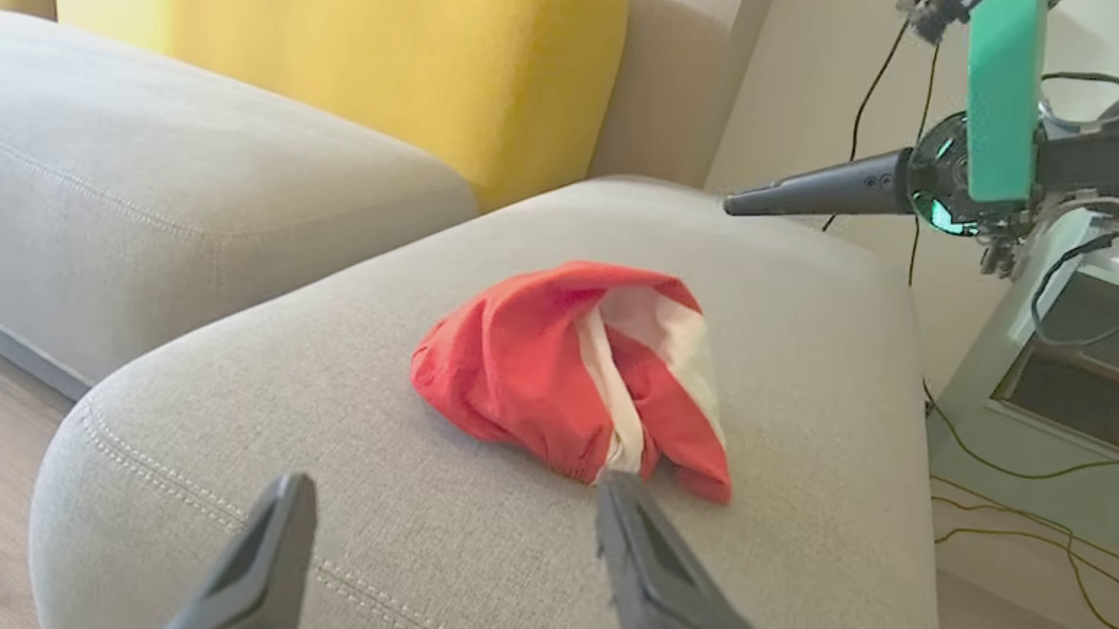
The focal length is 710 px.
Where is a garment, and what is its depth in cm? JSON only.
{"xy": [552, 373], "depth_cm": 37.7}
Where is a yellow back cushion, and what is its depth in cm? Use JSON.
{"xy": [364, 25], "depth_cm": 111.5}
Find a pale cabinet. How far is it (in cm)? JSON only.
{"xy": [1099, 483], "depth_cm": 116.2}
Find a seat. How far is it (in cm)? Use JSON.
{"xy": [277, 387], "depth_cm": 44.1}
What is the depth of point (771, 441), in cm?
48.1
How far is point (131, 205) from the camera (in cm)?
70.8
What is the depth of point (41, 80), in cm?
91.2
